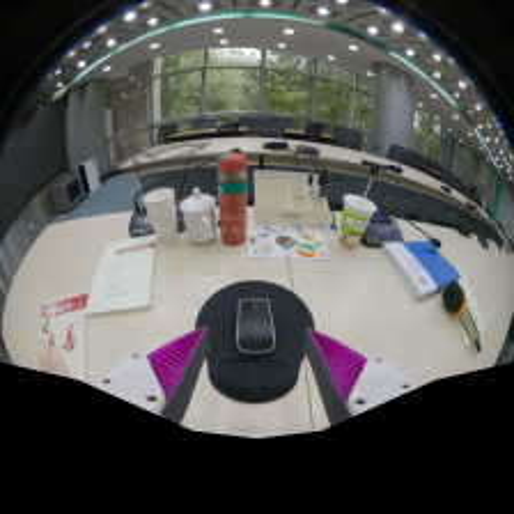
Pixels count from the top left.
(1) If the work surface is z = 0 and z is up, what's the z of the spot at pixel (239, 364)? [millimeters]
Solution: ~15 mm
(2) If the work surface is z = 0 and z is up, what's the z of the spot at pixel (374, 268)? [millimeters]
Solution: ~0 mm
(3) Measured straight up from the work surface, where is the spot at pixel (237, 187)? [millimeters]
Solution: ~154 mm
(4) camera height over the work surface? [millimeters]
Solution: ~320 mm
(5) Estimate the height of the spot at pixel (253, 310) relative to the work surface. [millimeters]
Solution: ~24 mm
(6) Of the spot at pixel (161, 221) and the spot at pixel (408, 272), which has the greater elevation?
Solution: The spot at pixel (161, 221)
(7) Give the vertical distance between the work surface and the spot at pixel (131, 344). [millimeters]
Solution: ~0 mm
